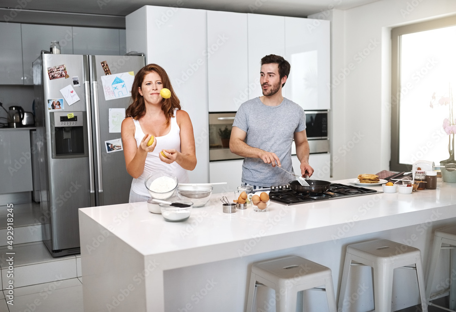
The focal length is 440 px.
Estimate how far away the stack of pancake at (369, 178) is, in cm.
273.6
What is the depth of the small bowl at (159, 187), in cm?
198.2
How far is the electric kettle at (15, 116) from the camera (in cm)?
509.4
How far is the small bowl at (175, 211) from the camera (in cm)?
182.7
